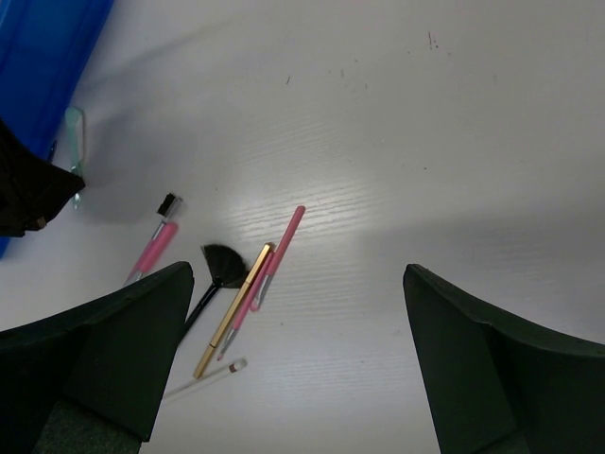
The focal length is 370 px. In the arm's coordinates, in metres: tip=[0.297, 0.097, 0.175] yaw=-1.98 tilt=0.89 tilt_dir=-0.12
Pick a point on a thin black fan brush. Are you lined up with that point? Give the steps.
Thin black fan brush: pixel (228, 267)
Going straight down, the gripper lands at: (371, 241)
Gap right in the picture ≈ -0.127 m
Gap up in the picture ≈ -0.026 m
Picture right, in the arm's axes = (cos(yaw), sin(yaw)) = (cos(-1.98), sin(-1.98)) = (-0.398, -0.917)
Picture up, in the arm's axes = (-sin(yaw), cos(yaw)) = (0.917, -0.398)
Move = gap right × picture right + gap up × picture up = -0.127 × (-0.398, -0.917) + (-0.026) × (0.917, -0.398) = (0.027, 0.127) m
Target = tip + move = (0.297, 0.097) + (0.027, 0.127) = (0.324, 0.224) m
Distance to move = √(0.027² + 0.127²) = 0.130 m
Lined up (within 0.02 m)? 0.130 ≥ 0.02, so no
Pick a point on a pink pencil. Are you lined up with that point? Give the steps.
Pink pencil: pixel (257, 283)
Going straight down, the gripper lands at: (371, 241)
Gap right in the picture ≈ -0.099 m
Gap up in the picture ≈ -0.040 m
Picture right, in the arm's axes = (cos(yaw), sin(yaw)) = (cos(-1.98), sin(-1.98)) = (-0.398, -0.917)
Picture up, in the arm's axes = (-sin(yaw), cos(yaw)) = (0.917, -0.398)
Move = gap right × picture right + gap up × picture up = -0.099 × (-0.398, -0.917) + (-0.040) × (0.917, -0.398) = (0.003, 0.107) m
Target = tip + move = (0.297, 0.097) + (0.003, 0.107) = (0.300, 0.204) m
Distance to move = √(0.003² + 0.107²) = 0.107 m
Lined up (within 0.02 m)? 0.107 ≥ 0.02, so no
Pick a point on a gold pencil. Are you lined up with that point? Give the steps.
Gold pencil: pixel (228, 319)
Going straight down, the gripper lands at: (371, 241)
Gap right in the picture ≈ -0.128 m
Gap up in the picture ≈ -0.074 m
Picture right, in the arm's axes = (cos(yaw), sin(yaw)) = (cos(-1.98), sin(-1.98)) = (-0.398, -0.917)
Picture up, in the arm's axes = (-sin(yaw), cos(yaw)) = (0.917, -0.398)
Move = gap right × picture right + gap up × picture up = -0.128 × (-0.398, -0.917) + (-0.074) × (0.917, -0.398) = (-0.017, 0.147) m
Target = tip + move = (0.297, 0.097) + (-0.017, 0.147) = (0.280, 0.244) m
Distance to move = √((-0.017)² + 0.147²) = 0.148 m
Lined up (within 0.02 m)? 0.148 ≥ 0.02, so no
